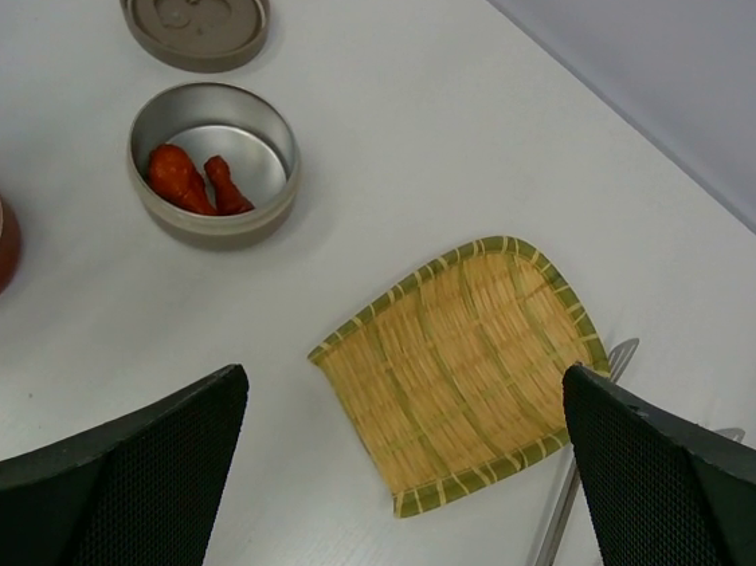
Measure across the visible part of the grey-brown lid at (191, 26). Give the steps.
True size: about 10.8 cm
Edge pixels: (129, 26), (267, 26)
Apparent size = 267 - 129 = 138 px
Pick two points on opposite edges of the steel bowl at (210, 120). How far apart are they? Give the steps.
True size: about 12.0 cm
Edge pixels: (214, 83), (214, 247)
Apparent size = 247 - 83 = 164 px
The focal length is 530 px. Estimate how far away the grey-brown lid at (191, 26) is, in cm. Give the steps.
Depth = focal length * true size / apparent size = 530 * 10.8 / 138 = 41.5 cm
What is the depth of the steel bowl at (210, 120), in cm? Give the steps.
Depth = focal length * true size / apparent size = 530 * 12.0 / 164 = 38.8 cm
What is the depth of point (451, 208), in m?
0.46
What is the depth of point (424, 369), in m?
0.39
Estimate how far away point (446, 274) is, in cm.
40.6
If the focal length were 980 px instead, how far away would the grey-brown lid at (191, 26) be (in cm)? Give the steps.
Depth = focal length * true size / apparent size = 980 * 10.8 / 138 = 76.7 cm
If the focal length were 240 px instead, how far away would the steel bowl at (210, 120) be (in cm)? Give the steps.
Depth = focal length * true size / apparent size = 240 * 12.0 / 164 = 17.6 cm
